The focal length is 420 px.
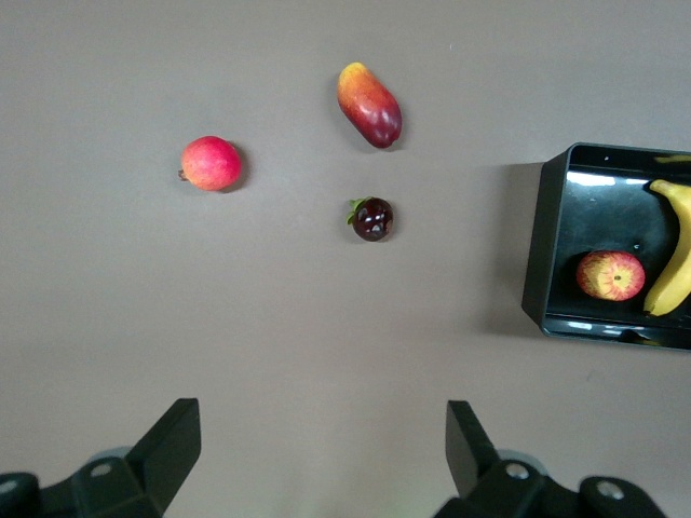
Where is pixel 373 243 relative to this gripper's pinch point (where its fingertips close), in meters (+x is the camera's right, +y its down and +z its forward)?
(0.046, -0.093, 0.463)

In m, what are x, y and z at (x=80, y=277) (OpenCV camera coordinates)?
(-0.430, 0.023, 0.665)

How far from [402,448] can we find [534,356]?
252 millimetres

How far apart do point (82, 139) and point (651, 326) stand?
2.962 ft

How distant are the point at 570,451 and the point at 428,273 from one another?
0.36 m

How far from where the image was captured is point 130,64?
2.031 ft

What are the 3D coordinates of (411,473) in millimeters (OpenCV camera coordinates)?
(101, 337, 669)

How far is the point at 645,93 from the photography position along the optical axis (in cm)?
57.8

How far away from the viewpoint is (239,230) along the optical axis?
63.9 cm

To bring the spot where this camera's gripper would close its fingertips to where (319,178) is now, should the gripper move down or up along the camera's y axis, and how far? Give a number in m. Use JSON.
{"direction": "up", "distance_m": 0.188}

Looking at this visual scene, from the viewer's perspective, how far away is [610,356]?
2.053 ft

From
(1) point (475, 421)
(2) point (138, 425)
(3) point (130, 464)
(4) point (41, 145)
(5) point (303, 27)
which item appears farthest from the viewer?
(2) point (138, 425)

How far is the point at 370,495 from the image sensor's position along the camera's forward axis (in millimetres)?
679

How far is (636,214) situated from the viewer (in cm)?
59.7

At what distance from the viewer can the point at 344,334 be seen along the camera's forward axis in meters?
0.65

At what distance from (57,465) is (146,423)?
18.2 centimetres

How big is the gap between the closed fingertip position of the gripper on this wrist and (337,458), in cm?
57.0

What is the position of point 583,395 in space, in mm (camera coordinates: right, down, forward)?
(359, 202, 635)

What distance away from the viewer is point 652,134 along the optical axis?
0.58 meters

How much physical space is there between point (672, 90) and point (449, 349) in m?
0.48

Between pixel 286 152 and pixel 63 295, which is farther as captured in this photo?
pixel 63 295

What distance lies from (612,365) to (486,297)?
8.61 inches

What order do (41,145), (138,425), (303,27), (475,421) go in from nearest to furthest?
(475,421) → (303,27) → (41,145) → (138,425)

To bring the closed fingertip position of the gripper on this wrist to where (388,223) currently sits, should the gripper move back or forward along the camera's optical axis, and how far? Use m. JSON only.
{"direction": "forward", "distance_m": 0.415}

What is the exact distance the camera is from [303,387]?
663 mm

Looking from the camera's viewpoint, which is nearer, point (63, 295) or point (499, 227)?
point (499, 227)
